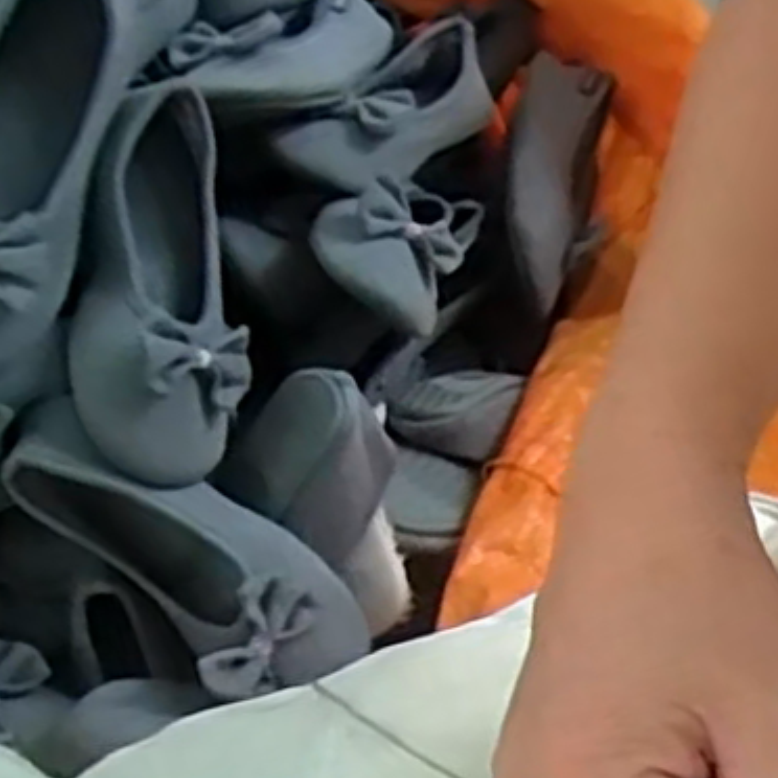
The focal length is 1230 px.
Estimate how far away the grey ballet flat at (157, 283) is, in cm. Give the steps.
Edges: (160, 81), (160, 487)
Physical size: about 23.0 cm
Size in pixels = 487 - 81 = 406 px
Distance from the camera = focal length * physical size / size in pixels = 1230 * 23.0 / 406 = 69.7 cm
